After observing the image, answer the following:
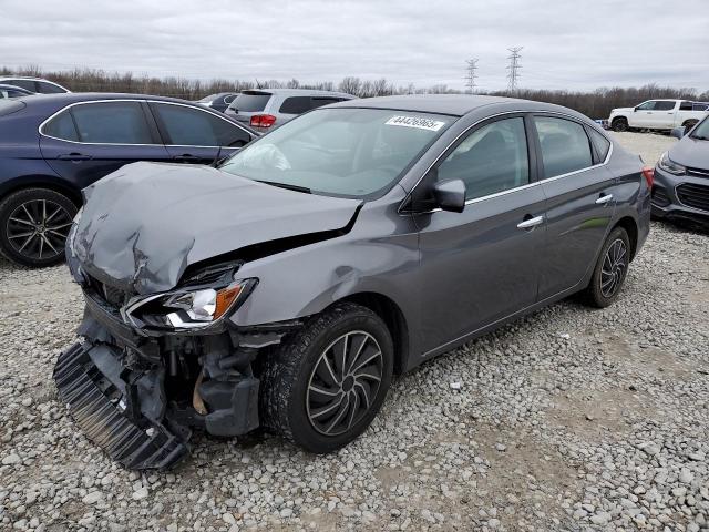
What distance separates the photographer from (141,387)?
2611 mm

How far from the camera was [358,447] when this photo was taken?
9.87ft

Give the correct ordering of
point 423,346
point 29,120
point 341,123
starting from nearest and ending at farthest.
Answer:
point 423,346 < point 341,123 < point 29,120

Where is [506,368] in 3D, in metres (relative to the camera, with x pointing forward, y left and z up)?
(3.92, -1.03, -0.70)

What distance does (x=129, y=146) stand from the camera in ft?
19.5

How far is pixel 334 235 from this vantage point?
2773 millimetres

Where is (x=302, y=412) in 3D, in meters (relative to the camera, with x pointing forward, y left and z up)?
(2.68, 0.24, -0.68)

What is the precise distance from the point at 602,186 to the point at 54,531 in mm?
4161

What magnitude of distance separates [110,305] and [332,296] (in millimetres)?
1062

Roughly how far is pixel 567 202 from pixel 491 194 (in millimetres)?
843

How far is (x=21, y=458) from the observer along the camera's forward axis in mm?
2812

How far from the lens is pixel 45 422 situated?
121 inches

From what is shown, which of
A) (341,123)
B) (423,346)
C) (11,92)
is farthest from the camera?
(11,92)

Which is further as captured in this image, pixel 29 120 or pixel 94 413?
pixel 29 120

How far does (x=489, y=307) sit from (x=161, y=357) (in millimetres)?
2018

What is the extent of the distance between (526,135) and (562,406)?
1.78 meters

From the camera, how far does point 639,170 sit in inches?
197

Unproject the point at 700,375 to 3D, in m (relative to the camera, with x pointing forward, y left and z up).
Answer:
(3.96, -2.38, -0.75)

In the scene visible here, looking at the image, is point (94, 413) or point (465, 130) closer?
point (94, 413)

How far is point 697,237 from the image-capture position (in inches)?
303

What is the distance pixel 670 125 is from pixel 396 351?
1256 inches

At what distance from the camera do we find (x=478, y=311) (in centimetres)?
353
